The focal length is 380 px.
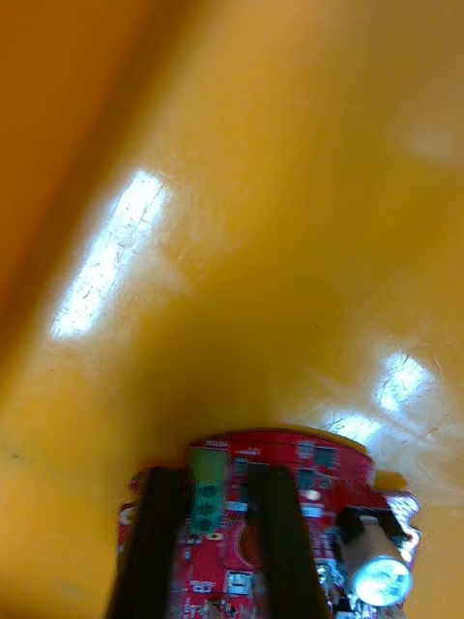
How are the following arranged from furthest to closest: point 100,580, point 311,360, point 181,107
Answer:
point 100,580
point 311,360
point 181,107

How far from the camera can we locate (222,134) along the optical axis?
8.1 centimetres

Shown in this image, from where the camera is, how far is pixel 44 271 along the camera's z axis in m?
0.092

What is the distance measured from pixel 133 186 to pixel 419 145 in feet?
0.207

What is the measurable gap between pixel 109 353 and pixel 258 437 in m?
0.048

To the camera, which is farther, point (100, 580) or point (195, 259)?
point (100, 580)

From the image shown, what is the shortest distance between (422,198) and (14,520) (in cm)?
15.4

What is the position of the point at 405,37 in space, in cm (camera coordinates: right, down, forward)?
(3.6, -5.2, 7.4)

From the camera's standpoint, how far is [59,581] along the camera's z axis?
13.5 cm

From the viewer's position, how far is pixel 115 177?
0.084 m

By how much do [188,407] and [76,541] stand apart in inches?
2.68

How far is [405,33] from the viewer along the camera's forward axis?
0.243 ft

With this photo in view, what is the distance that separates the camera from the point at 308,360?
101 mm

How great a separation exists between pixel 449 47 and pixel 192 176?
0.057 meters

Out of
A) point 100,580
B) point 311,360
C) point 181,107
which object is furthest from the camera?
point 100,580

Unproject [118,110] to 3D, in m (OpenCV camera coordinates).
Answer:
(-0.022, -0.040, 0.079)

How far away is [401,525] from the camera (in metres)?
0.113

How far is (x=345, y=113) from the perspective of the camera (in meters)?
0.079

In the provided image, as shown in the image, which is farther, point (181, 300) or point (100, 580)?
point (100, 580)

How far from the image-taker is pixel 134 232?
8.9cm

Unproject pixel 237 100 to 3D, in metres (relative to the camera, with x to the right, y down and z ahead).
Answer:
(0.003, -0.042, 0.079)

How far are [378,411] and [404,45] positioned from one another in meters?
0.088
